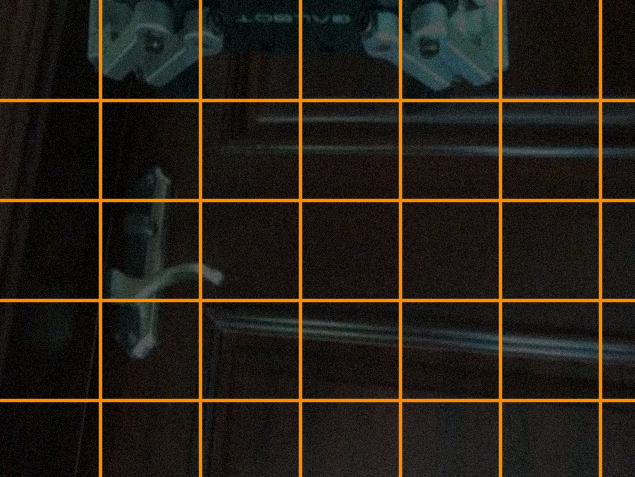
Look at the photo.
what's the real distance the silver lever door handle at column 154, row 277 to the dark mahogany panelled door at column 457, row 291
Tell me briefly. About 28.5 centimeters.
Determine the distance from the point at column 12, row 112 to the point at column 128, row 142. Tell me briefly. Roughly 11.9 centimeters in a straight line.
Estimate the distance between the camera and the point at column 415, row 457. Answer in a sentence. That's 37.0 centimeters.
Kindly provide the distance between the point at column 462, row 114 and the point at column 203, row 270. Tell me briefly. Approximately 28.2 centimeters.
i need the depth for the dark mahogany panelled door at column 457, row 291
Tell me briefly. Around 38.9 centimeters.
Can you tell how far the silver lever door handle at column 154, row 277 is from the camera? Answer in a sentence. I'd say 38.9 centimeters.
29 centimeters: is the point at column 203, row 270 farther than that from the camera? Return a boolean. True
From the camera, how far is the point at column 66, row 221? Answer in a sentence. The camera is 40.0 centimeters from the point at column 66, row 221.
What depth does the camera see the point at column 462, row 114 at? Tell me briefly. 42.0 centimeters, roughly.
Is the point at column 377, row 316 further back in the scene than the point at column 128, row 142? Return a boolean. False
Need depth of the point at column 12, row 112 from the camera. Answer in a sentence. The point at column 12, row 112 sits about 36.2 centimeters away.
